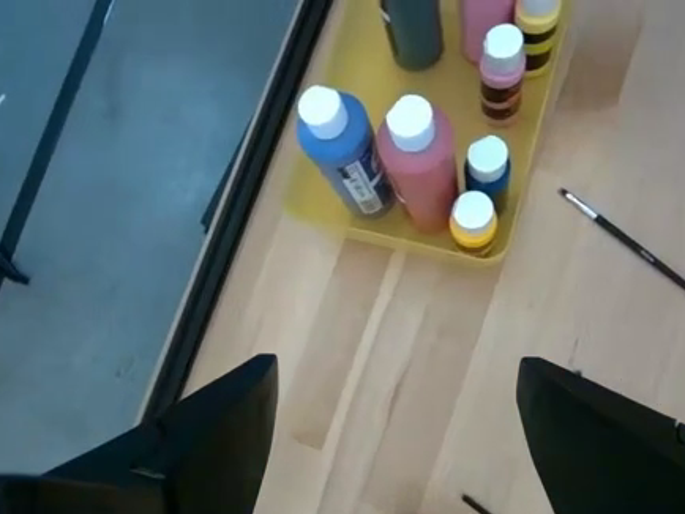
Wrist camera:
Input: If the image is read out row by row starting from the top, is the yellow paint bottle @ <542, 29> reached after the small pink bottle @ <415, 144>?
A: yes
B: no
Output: B: no
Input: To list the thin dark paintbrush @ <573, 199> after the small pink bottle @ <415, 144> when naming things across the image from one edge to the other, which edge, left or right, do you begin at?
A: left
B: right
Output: A: left
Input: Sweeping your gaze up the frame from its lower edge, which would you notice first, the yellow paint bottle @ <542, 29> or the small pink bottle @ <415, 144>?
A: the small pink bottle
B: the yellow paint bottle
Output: A: the small pink bottle
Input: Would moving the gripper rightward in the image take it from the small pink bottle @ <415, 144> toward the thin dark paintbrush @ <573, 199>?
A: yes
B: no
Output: A: yes
